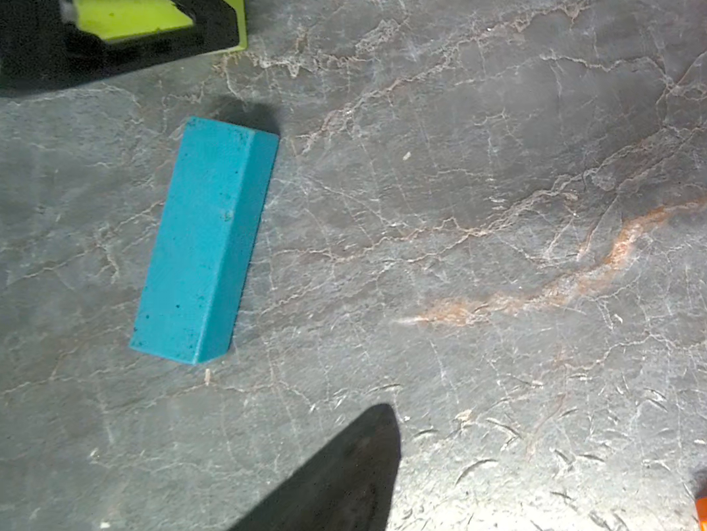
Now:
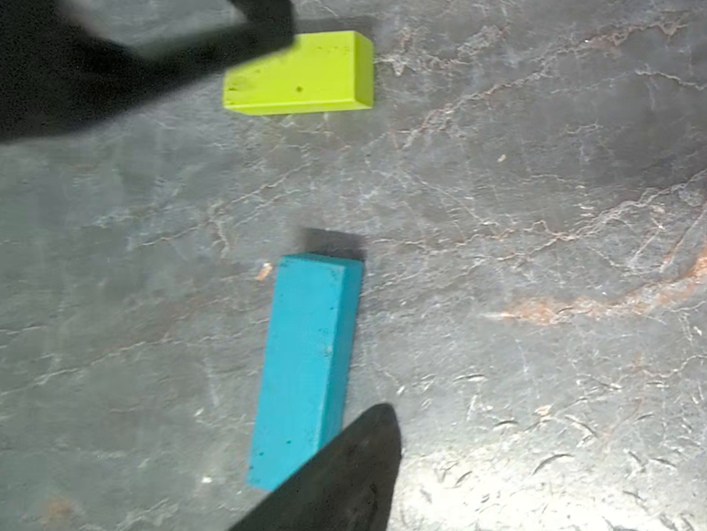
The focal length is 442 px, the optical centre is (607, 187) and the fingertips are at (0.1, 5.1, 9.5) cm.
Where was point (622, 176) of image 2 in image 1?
[532, 165]
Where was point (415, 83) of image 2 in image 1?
[312, 85]
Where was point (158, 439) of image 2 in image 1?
[50, 486]
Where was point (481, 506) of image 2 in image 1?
[404, 523]
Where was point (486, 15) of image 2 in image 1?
[383, 9]
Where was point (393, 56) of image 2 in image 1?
[287, 58]
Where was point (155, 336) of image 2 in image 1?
[41, 375]
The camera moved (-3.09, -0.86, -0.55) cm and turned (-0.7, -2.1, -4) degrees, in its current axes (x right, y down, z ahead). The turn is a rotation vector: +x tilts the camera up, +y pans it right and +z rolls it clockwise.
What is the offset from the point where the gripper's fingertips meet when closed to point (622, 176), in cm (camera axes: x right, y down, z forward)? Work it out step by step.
Match in image 1: (532, 165)
Lens distortion: small
Corrected for the turn = (532, 165) rotated by (0.7, 2.1, 4) degrees = (550, 155)
Parallax in x = 550 − 622 = -72 px
Pixels from centre = 550 − 607 = -57 px
Depth = (focal length × move right − pixels from centre × move ahead) / parallax = (442 × (-3.09) − (-57) × (-0.55)) / (-72) = (-1365.78 − 31.35) / (-72) = -1397.13 / (-72) = 19.4 cm
Right of the camera = (x − centre x) × depth / focal length = (622 − 607) × 19.4 / 442 = 0.7 cm
Down from the camera = (y − centre y) × depth / focal length = (176 − 187) × 19.4 / 442 = -0.5 cm
Offset = (right, down, depth) − fingertips = (0.7, -0.5, 19.4) − (0.1, 5.1, 9.5) = (0.6, -5.6, 9.9) cm
Between the fingers? no
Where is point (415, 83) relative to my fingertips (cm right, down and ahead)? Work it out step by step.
Match in image 1: (312, 85)
Lens distortion: small
Corrected for the turn = (312, 85) rotated by (0.7, 2.1, 4) degrees = (342, 62)
Parallax in x = 342 − 415 = -73 px
Pixels from centre = 342 − 607 = -265 px
Depth = (focal length × move right − pixels from centre × move ahead) / parallax = (442 × (-3.09) − (-265) × (-0.55)) / (-73) = (-1365.78 − 145.75) / (-73) = -1511.53 / (-73) = 20.7 cm
Right of the camera ≈ -9.0 cm
Down from the camera ≈ -4.5 cm
Offset = (right, down, depth) − fingertips = (-9.0, -4.5, 20.7) − (0.1, 5.1, 9.5) = (-9.1, -9.6, 11.2) cm
Between the fingers? no
